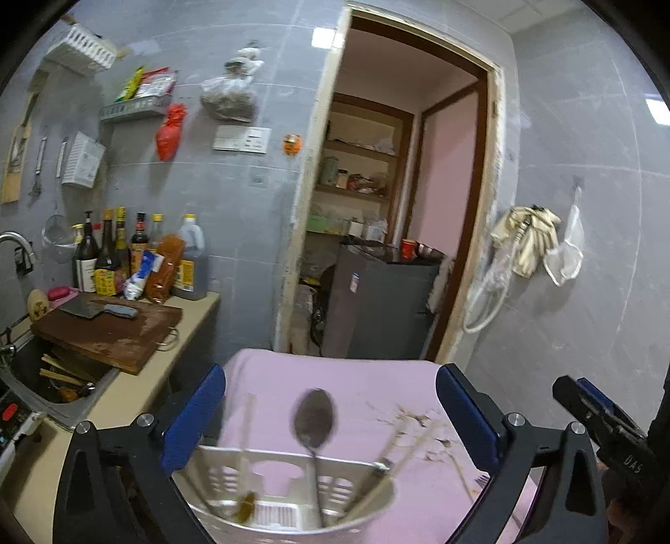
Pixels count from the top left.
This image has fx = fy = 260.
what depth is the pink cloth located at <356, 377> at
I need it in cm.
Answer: The pink cloth located at <356, 377> sits about 50.5cm away.
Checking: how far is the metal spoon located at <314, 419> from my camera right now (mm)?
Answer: That's 182mm.
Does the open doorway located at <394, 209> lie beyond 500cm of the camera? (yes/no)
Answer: No.
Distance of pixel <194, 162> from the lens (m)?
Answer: I'd estimate 0.648m.
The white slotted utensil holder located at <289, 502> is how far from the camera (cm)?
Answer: I'd estimate 21.0cm.
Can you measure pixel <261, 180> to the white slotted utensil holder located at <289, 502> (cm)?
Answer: Approximately 77.5cm.
